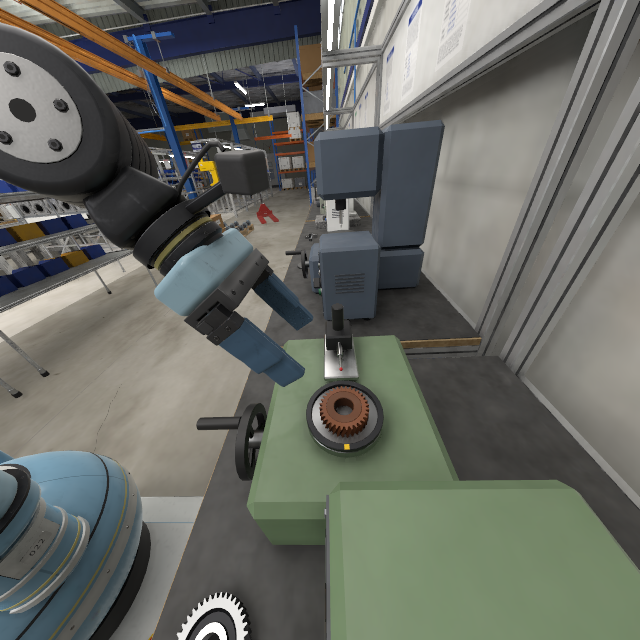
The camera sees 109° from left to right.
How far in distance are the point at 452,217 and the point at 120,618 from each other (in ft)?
5.870

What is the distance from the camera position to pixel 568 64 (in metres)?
0.481

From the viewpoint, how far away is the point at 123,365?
1.960m

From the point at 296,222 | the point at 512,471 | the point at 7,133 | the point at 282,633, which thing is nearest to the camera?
the point at 7,133

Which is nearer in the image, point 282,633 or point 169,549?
point 282,633

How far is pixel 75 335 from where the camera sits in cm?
242.2

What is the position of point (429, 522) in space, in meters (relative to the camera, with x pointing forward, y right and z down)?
(0.139, 0.067, 0.125)

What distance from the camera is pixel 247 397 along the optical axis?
0.531m

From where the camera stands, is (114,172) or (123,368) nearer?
(114,172)

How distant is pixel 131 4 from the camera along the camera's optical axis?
6.793m

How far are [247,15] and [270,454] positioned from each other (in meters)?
12.350

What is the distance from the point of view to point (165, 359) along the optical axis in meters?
1.984

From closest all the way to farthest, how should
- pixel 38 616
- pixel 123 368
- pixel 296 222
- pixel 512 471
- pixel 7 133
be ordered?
pixel 7 133
pixel 512 471
pixel 38 616
pixel 123 368
pixel 296 222

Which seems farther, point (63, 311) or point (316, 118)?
point (316, 118)

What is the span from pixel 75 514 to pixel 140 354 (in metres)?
1.856

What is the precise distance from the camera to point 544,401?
0.499 meters

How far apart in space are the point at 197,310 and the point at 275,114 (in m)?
23.353

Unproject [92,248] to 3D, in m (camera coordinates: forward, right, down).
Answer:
(2.723, -2.749, -0.864)

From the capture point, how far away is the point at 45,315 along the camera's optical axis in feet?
9.406

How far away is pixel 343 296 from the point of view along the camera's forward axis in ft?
2.259

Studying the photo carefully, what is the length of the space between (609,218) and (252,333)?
0.575 m

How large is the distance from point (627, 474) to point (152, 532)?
4.510 ft

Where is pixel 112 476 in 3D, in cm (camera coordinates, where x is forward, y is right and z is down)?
(67.4, -62.0, 46.8)
